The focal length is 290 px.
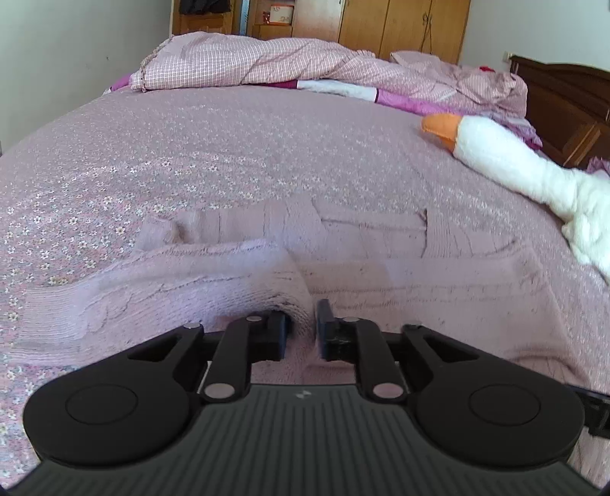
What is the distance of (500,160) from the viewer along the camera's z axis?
0.490 m

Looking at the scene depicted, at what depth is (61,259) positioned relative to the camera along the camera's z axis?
0.220 m

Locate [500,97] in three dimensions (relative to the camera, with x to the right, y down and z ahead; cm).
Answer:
(79.6, -58.6, 85.3)

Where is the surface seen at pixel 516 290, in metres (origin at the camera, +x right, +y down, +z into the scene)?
(0.252, 0.059, 0.268)

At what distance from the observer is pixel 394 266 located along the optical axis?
0.278 meters

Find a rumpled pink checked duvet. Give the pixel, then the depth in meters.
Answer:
(267, 61), 0.853 meters

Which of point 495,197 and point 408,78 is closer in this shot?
point 495,197

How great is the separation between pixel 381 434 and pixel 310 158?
449mm

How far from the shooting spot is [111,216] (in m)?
0.281

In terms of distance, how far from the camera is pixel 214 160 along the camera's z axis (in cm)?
40.8

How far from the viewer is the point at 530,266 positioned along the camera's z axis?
0.995 ft

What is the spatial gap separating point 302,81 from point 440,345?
1.033 m

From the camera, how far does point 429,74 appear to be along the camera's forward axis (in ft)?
3.317

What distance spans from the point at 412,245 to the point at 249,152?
29.2 cm

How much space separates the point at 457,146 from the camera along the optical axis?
55.3cm

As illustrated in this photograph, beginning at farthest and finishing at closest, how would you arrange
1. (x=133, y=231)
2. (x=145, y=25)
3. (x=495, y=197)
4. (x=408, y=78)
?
(x=145, y=25)
(x=408, y=78)
(x=495, y=197)
(x=133, y=231)

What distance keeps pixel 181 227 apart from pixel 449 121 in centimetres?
60.1

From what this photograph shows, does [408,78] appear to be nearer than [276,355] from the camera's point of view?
No
